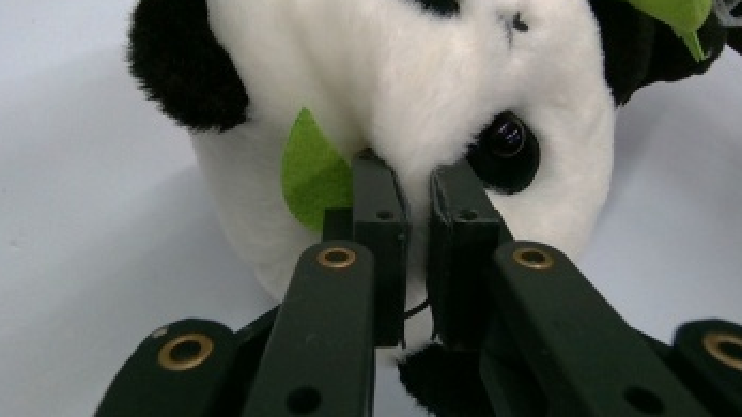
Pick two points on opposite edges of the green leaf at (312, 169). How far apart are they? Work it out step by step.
Actual size ≈ 1.5 cm
Opposite edges: (283, 192), (336, 151)
Size in the image = √((336 − 283)² + (192 − 151)²) = 67 px
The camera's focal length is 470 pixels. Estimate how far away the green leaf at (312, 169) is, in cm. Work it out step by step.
Depth = focal length × actual size ÷ size in the image = 470 × 1.5 ÷ 67 = 10.5 cm
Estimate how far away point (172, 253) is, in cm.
16.7
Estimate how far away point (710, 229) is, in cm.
28.1
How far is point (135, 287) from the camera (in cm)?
15.7
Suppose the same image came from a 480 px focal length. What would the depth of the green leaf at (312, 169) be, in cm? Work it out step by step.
Depth = focal length × actual size ÷ size in the image = 480 × 1.5 ÷ 67 = 10.7 cm
